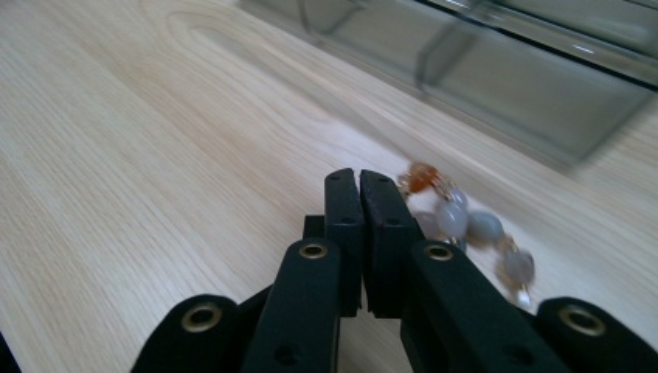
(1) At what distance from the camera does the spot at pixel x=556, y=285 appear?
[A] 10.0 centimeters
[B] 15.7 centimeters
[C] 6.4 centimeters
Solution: [A]
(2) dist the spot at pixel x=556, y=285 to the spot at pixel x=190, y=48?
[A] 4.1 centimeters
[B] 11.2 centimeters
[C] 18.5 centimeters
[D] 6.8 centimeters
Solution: [C]
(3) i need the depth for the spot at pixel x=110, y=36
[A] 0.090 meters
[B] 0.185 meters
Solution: [B]
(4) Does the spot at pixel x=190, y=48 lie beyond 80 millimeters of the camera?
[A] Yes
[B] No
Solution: [A]
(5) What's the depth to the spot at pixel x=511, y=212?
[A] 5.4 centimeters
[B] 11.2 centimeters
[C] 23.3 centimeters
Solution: [B]
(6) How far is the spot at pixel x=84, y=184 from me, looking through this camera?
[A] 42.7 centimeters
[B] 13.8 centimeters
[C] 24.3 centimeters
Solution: [B]
